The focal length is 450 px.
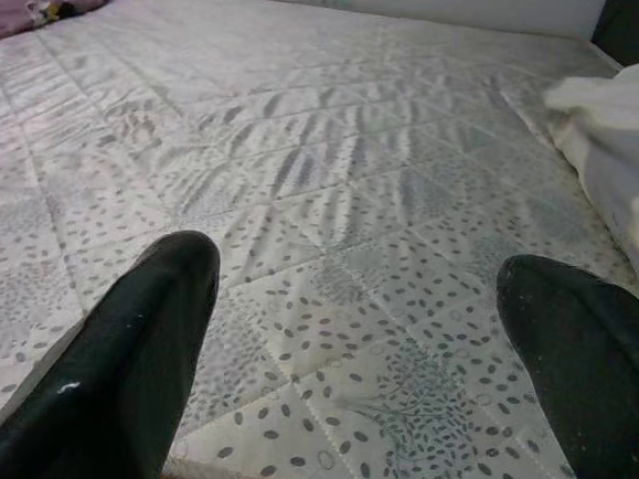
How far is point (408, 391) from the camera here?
11.92 inches

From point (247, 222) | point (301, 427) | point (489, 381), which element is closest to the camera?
point (301, 427)

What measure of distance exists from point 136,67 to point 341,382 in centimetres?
70.0

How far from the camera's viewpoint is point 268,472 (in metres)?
0.256

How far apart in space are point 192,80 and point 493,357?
0.646m

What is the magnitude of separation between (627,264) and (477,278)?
177mm

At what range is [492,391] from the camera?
308 mm

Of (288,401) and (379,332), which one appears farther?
(379,332)

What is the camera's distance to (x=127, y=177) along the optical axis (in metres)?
0.492

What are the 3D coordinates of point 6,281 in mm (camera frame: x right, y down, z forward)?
(-247, 33, 359)

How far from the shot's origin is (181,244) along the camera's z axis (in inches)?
3.56

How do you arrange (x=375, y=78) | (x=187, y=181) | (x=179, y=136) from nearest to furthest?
1. (x=187, y=181)
2. (x=179, y=136)
3. (x=375, y=78)

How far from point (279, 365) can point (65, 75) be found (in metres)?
0.662

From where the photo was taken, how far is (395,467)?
26.3 centimetres

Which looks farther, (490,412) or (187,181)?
(187,181)

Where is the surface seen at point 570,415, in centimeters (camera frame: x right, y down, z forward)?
(4.2, 3.0, 7.4)

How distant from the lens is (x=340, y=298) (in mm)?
368

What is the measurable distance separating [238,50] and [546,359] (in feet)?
3.072

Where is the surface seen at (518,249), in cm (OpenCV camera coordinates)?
(20.1, 1.1, 44.6)

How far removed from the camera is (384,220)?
0.463 meters

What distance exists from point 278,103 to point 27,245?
41.5 centimetres

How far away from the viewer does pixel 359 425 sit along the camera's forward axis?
282 mm

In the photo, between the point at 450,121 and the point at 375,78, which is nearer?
the point at 450,121
